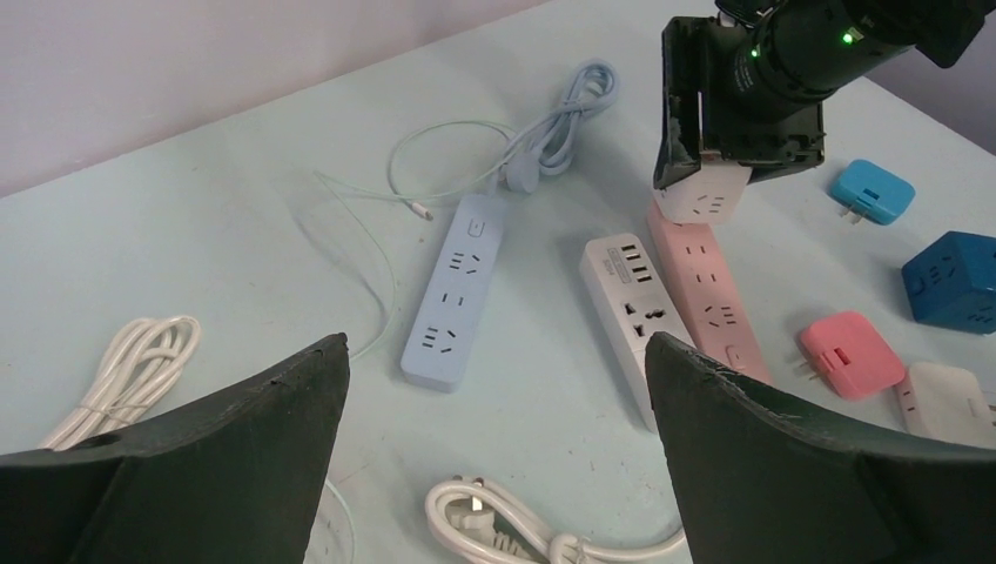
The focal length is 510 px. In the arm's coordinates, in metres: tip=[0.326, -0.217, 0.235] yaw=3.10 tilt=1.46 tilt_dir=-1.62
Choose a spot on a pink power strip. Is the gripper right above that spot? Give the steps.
Pink power strip: at (697, 270)
Going straight down, the gripper lands at: (486, 489)
Error right in the picture ≈ 0.170 m
Error up in the picture ≈ 0.171 m
Picture right, in the arm's axes = (cos(yaw), sin(yaw)) = (cos(3.10), sin(3.10)) = (-0.999, 0.042)
Picture up, in the arm's axes = (-sin(yaw), cos(yaw)) = (-0.042, -0.999)
Move = error right × picture right + error up × picture up = 0.170 × (-0.999, 0.042) + 0.171 × (-0.042, -0.999) = (-0.177, -0.164) m
New position = tip + move = (0.326, -0.217) + (-0.177, -0.164) = (0.149, -0.381) m
Distance to move = √((-0.177)² + (-0.164)²) = 0.241 m
Lined up (within 0.02 m)? 0.241 ≥ 0.02, so no
